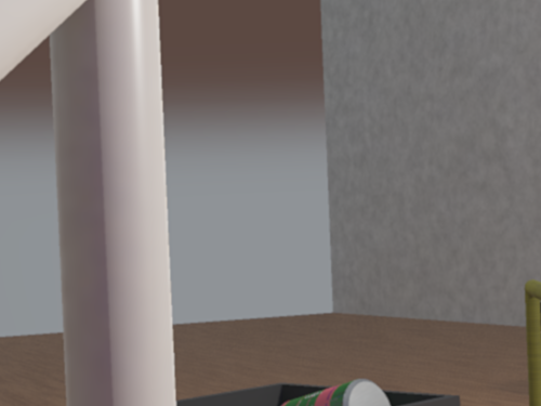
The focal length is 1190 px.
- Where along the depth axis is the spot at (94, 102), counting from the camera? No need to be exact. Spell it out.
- Seventy-four centimetres.
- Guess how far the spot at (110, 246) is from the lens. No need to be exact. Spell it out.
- Seventy-four centimetres.
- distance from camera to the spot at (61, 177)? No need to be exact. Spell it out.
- Seventy-six centimetres.
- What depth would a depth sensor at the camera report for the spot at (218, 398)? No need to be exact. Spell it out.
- One hundred thirty-four centimetres.
